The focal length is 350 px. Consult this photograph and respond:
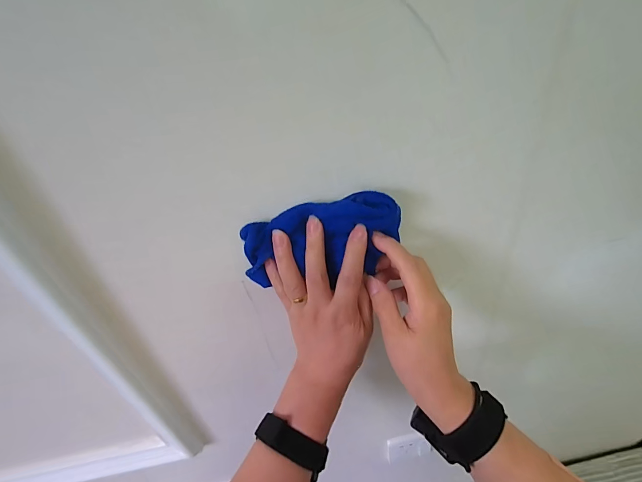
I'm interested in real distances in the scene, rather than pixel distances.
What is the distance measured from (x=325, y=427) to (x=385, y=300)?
128 millimetres

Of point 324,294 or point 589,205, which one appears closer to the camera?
point 324,294

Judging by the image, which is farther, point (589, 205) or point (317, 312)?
point (589, 205)

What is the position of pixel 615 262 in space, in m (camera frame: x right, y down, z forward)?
(0.849, 0.063, 1.000)

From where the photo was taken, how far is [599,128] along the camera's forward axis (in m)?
0.98

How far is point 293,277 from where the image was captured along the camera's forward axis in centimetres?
29.7

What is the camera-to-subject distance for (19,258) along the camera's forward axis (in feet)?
0.86

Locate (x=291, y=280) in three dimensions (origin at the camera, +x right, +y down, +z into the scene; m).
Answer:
(-0.025, 0.034, 0.297)

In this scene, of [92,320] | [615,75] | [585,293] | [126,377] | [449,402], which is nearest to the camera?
[449,402]

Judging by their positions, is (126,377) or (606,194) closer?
(126,377)

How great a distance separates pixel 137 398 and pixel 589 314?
3.858 ft

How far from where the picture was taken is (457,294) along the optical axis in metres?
0.42

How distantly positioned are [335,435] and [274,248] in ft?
3.26

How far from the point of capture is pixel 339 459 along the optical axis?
106.3 cm

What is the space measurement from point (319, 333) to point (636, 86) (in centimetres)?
114.4

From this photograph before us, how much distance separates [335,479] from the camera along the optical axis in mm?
1043

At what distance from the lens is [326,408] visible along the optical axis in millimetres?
314

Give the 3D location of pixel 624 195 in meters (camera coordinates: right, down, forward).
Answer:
(0.839, -0.125, 0.960)

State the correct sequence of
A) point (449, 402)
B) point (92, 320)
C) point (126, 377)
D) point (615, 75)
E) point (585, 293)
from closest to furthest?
point (449, 402) → point (92, 320) → point (126, 377) → point (615, 75) → point (585, 293)

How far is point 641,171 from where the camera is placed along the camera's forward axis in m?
0.92

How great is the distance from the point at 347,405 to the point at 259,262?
96.2 centimetres

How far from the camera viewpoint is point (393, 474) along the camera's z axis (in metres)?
1.03

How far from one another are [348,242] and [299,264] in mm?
46
